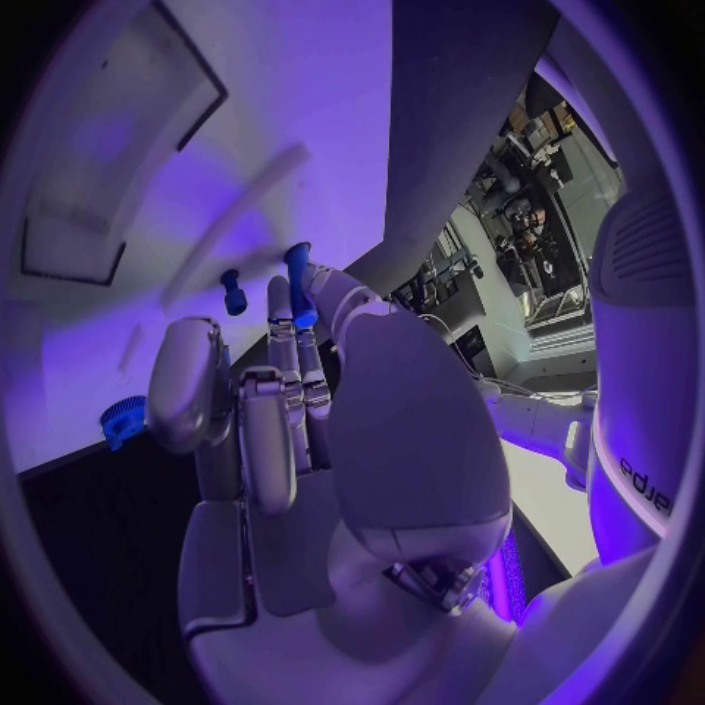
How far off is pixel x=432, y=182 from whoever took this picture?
Roughly 17 cm.
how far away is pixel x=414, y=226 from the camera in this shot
Roughly 25 cm.
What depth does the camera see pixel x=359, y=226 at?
Roughly 17 cm.
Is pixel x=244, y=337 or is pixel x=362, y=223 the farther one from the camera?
Pixel x=244, y=337.
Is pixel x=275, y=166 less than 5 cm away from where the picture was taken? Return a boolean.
False
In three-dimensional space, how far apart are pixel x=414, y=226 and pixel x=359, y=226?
Roughly 13 cm.
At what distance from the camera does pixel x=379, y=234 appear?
Roughly 21 cm.
